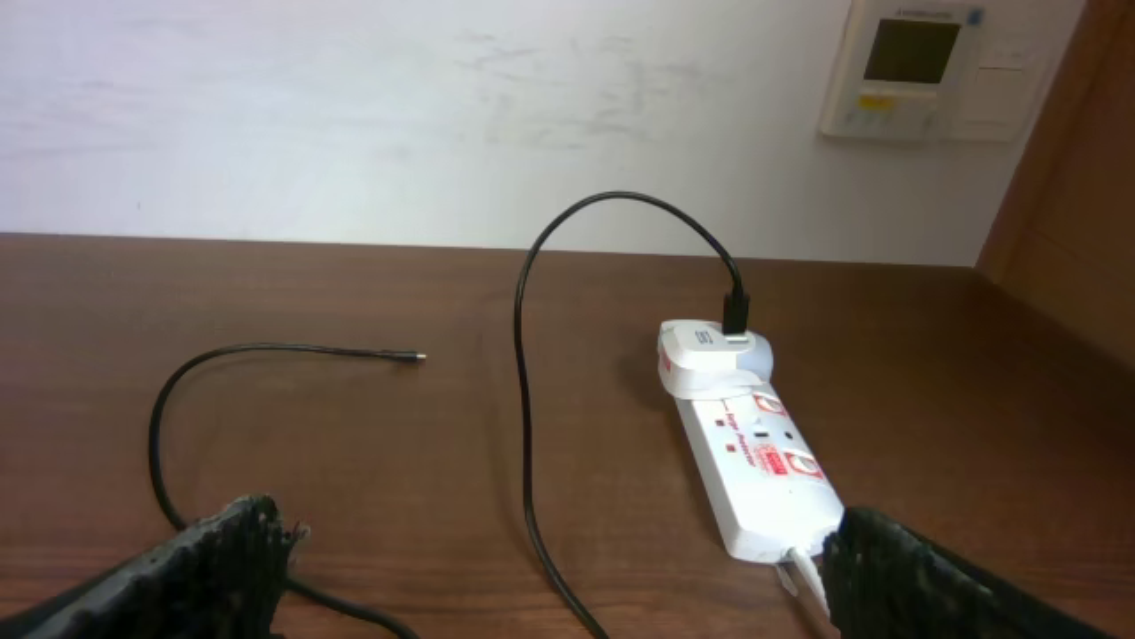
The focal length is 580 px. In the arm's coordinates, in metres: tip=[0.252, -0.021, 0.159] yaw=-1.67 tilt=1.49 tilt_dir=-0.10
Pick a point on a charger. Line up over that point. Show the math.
Charger: pixel (524, 384)
Where the gripper would land: below the image
Error right in the image ≈ -0.018 m
Error up in the image ≈ 0.256 m
Image right, in the arm's axes = (cos(yaw), sin(yaw)) = (cos(-1.67), sin(-1.67)) = (-0.099, -0.995)
Image up, in the arm's axes = (-sin(yaw), cos(yaw)) = (0.995, -0.099)
Move = error right × image right + error up × image up = -0.018 × (-0.099, -0.995) + 0.256 × (0.995, -0.099) = (0.257, -0.007) m
Goal = tip + move = (0.252, -0.021) + (0.257, -0.007) = (0.509, -0.028) m
Distance to move = √(0.257² + (-0.007)²) = 0.257 m
Lined up before the move (within 0.02 m)? 0.257 ≥ 0.02, so no
